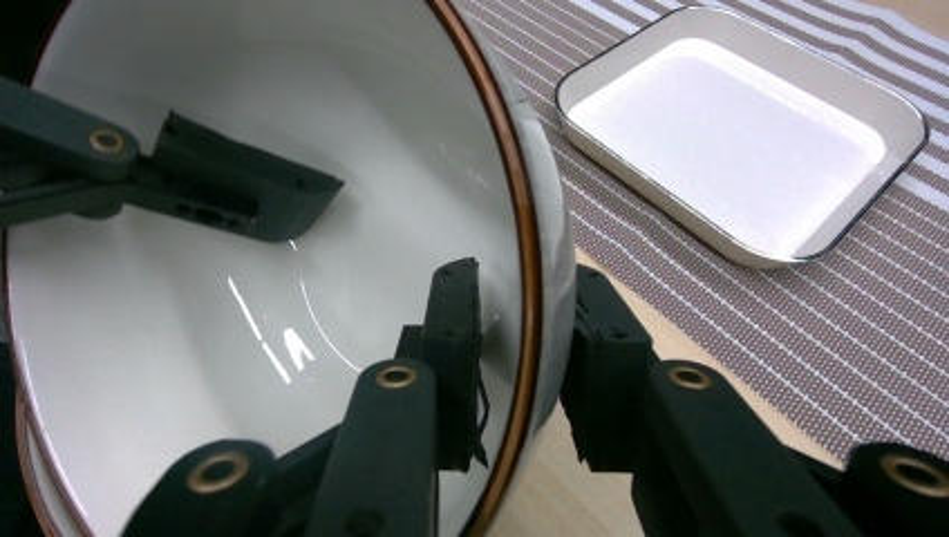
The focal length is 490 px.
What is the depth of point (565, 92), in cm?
26.3
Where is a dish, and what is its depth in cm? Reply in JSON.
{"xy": [200, 334], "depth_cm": 15.0}
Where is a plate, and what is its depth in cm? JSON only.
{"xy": [753, 137], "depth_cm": 26.5}
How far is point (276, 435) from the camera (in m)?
0.149
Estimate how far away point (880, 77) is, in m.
0.296
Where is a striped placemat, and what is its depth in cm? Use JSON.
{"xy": [824, 330], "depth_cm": 20.6}
